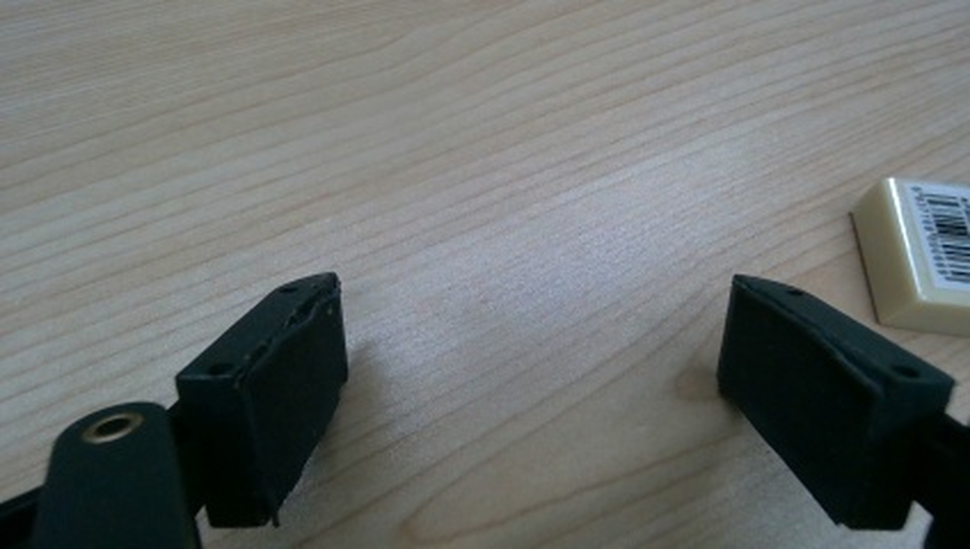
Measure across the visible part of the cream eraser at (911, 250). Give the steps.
Physical size ≈ 3.3 cm
Edges: (911, 181), (911, 328)
Size in pixels = 328 - 181 = 147 px
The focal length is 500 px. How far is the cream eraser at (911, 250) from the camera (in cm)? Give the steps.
Distance = focal length * physical size / size in pixels = 500 * 3.3 / 147 = 11.2 cm
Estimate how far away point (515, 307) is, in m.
0.111
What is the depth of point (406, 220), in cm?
12.2
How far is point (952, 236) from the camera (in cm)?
10.5
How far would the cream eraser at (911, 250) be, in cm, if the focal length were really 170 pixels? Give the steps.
Distance = focal length * physical size / size in pixels = 170 * 3.3 / 147 = 3.8 cm
